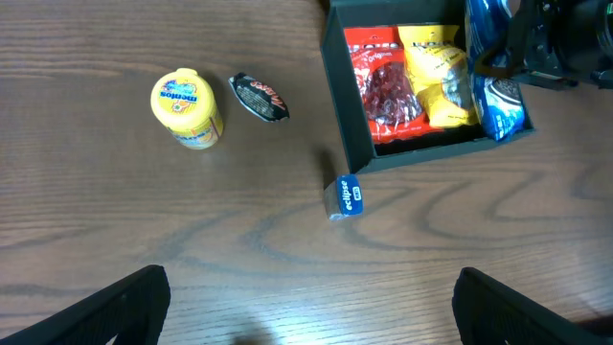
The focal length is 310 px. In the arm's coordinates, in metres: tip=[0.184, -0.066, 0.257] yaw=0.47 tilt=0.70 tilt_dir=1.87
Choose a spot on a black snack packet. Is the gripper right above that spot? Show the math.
Black snack packet: at (259, 97)
Spot straight below the gripper: (273, 256)
Error right in the image ≈ -0.024 m
Error up in the image ≈ 0.185 m
Image right, in the arm's axes = (cos(yaw), sin(yaw)) = (cos(0.47), sin(0.47)) = (0.892, 0.453)
Image up, in the arm's axes = (-sin(yaw), cos(yaw)) = (-0.453, 0.892)
Move = error right × image right + error up × image up = -0.024 × (0.892, 0.453) + 0.185 × (-0.453, 0.892) = (-0.105, 0.154) m
Goal = tip + move = (0.184, -0.066) + (-0.105, 0.154) = (0.079, 0.088) m
Distance to move = √((-0.105)² + 0.154²) = 0.186 m
Lined up (within 0.02 m)? 0.186 ≥ 0.02, so no
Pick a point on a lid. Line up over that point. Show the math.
Lid: at (182, 94)
Spot straight below the gripper: (273, 256)
Error right in the image ≈ -0.090 m
Error up in the image ≈ 0.145 m
Image right, in the arm's axes = (cos(yaw), sin(yaw)) = (cos(0.47), sin(0.47)) = (0.892, 0.453)
Image up, in the arm's axes = (-sin(yaw), cos(yaw)) = (-0.453, 0.892)
Move = error right × image right + error up × image up = -0.090 × (0.892, 0.453) + 0.145 × (-0.453, 0.892) = (-0.146, 0.089) m
Goal = tip + move = (0.184, -0.066) + (-0.146, 0.089) = (0.038, 0.023) m
Distance to move = √((-0.146)² + 0.089²) = 0.171 m
Lined up already (within 0.02 m)? 0.171 ≥ 0.02, so no
